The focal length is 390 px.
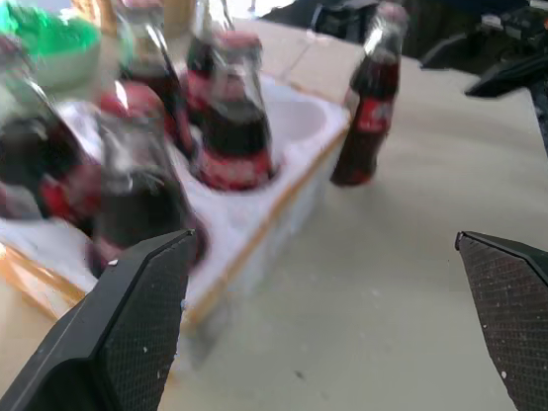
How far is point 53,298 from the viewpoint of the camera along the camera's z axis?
0.226 metres

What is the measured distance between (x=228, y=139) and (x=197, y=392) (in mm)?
166

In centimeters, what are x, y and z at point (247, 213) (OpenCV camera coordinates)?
(-1.6, 0.5, 25.2)

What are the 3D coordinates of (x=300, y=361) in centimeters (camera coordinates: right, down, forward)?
(1.9, 11.1, 27.4)

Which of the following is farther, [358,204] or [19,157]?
[358,204]

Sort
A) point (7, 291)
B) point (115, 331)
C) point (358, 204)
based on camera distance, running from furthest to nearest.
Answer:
point (358, 204), point (7, 291), point (115, 331)

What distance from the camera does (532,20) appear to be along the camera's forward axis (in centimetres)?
32.8

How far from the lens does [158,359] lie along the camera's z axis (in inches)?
3.02

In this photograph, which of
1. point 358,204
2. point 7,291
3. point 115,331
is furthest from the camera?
point 358,204

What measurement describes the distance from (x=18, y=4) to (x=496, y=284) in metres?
0.580

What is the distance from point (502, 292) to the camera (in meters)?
0.080

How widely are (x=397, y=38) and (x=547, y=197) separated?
0.283 meters

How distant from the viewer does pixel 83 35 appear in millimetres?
528

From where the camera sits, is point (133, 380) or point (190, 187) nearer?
point (133, 380)

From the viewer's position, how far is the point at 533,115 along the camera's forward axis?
0.598 metres

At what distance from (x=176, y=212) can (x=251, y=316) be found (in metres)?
0.128

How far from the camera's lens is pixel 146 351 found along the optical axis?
71mm

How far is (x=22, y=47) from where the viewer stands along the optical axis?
0.198m

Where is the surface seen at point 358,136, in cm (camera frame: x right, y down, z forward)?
(8.1, -6.5, 37.0)

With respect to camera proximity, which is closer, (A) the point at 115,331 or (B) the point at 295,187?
(A) the point at 115,331

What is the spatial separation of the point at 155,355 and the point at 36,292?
220 millimetres

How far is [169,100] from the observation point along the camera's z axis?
0.289 meters

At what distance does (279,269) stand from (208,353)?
91 mm
